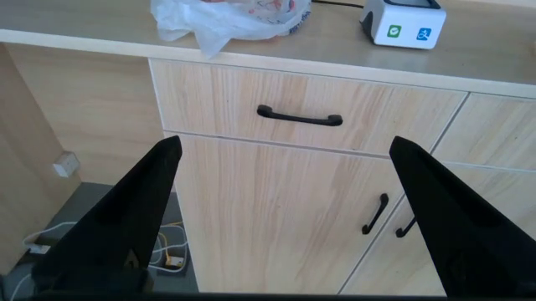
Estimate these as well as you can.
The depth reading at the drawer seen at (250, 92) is 392 millimetres.
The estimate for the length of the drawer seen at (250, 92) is 427 millimetres.
